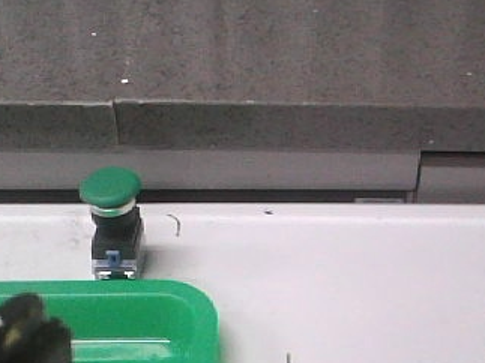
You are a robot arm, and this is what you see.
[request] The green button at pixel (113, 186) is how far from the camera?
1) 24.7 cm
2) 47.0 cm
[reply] 2)
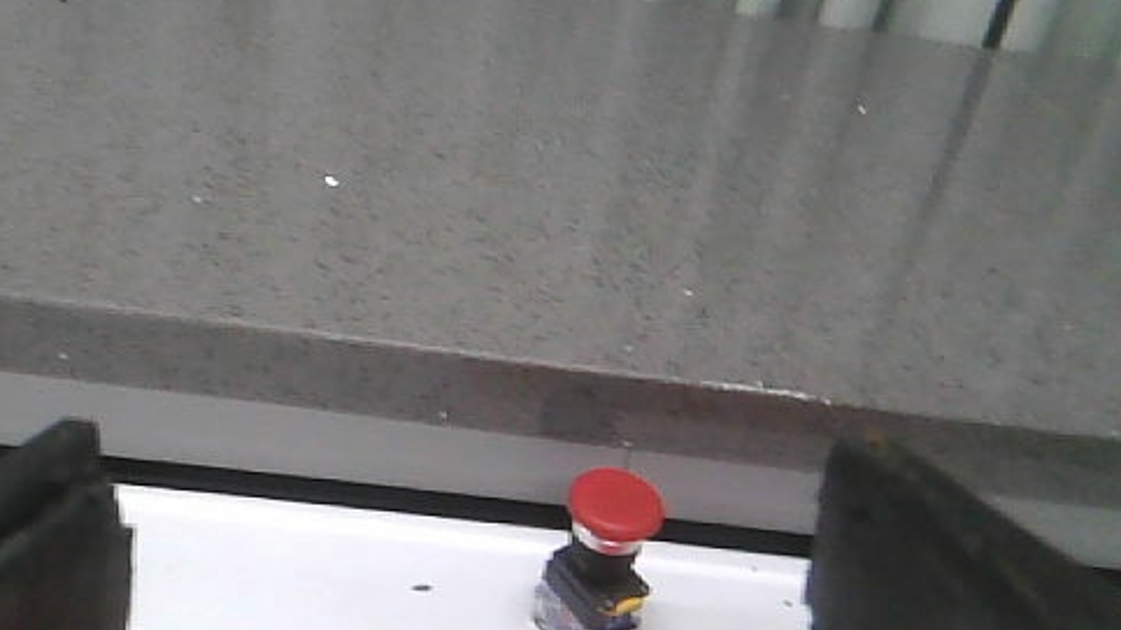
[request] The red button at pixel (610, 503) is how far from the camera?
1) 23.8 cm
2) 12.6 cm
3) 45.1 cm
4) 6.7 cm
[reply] 3)
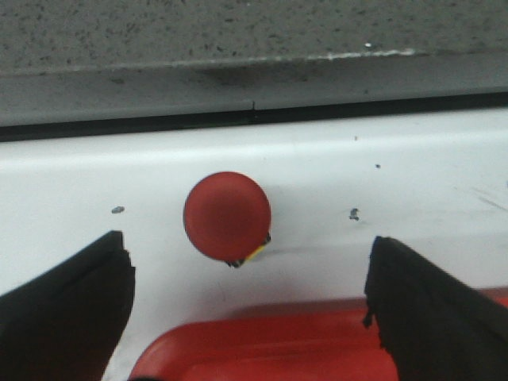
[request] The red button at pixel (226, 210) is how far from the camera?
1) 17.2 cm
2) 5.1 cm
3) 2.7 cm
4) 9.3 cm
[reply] 1)
